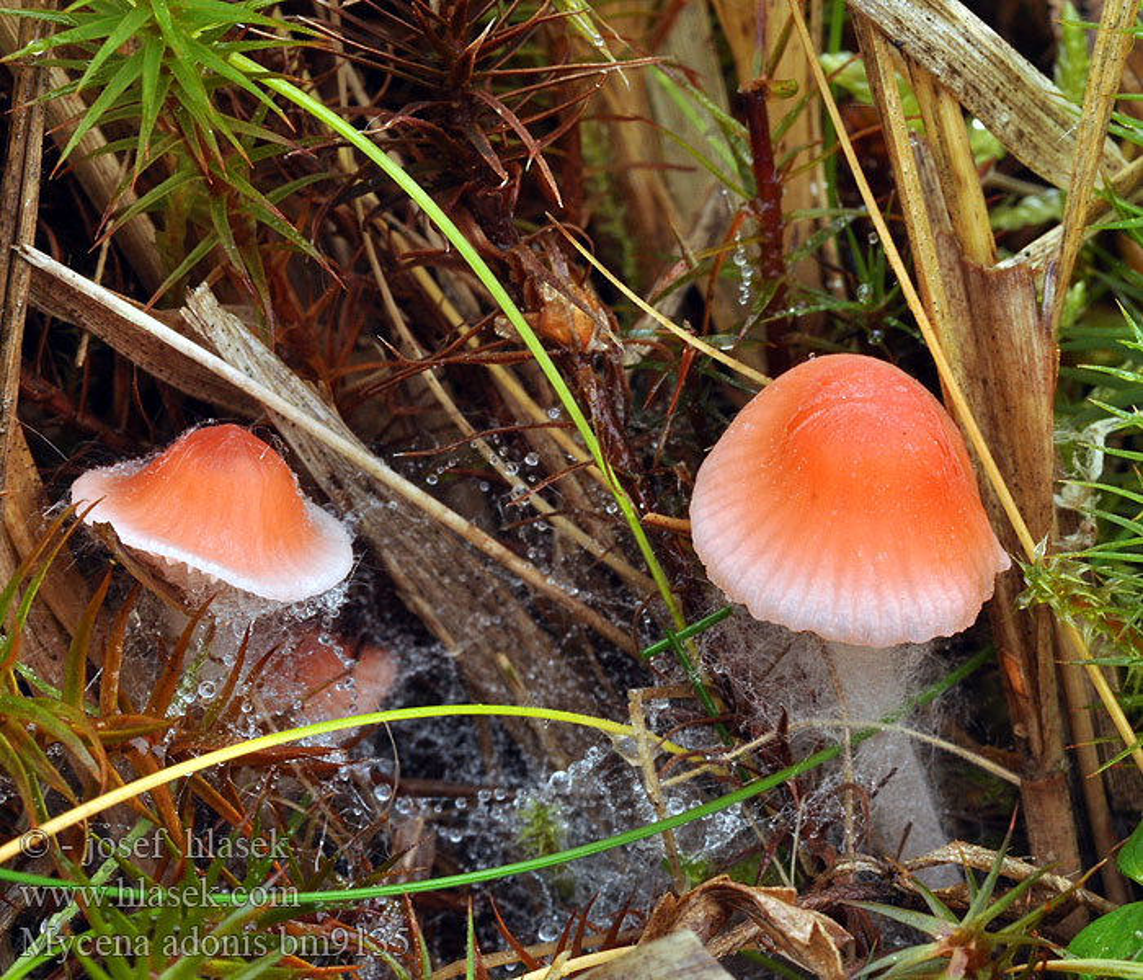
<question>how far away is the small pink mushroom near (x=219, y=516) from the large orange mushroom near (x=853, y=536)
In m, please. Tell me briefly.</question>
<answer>Just about 0.03 metres.</answer>
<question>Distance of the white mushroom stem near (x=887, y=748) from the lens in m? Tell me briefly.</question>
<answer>Looks like 0.07 metres.</answer>
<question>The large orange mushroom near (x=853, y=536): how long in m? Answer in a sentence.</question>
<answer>I'd say 0.02 metres.</answer>
